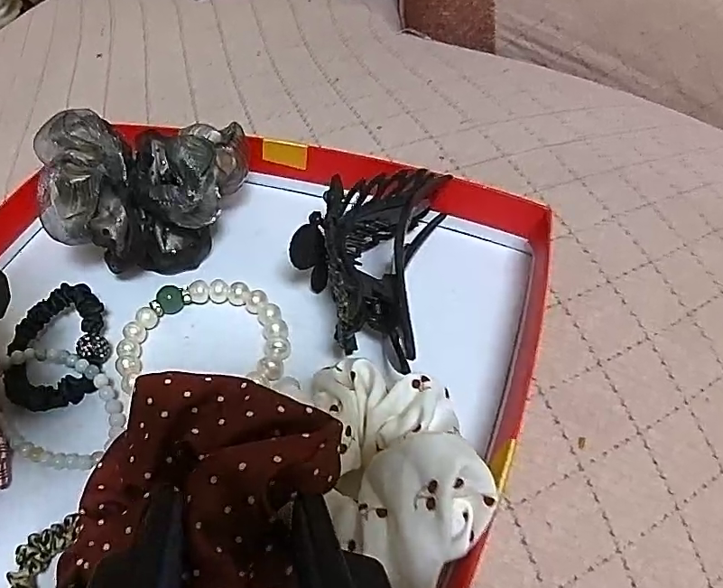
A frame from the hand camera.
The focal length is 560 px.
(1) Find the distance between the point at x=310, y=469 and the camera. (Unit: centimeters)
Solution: ~11.5 cm
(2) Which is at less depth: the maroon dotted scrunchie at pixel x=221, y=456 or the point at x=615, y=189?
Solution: the maroon dotted scrunchie at pixel x=221, y=456
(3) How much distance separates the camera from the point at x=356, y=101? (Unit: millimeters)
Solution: ~371 mm
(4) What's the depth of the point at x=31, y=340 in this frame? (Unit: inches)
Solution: ~8.3 in
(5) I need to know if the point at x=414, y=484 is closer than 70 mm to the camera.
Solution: nope
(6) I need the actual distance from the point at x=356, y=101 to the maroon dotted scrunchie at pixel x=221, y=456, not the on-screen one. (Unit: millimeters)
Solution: ~313 mm
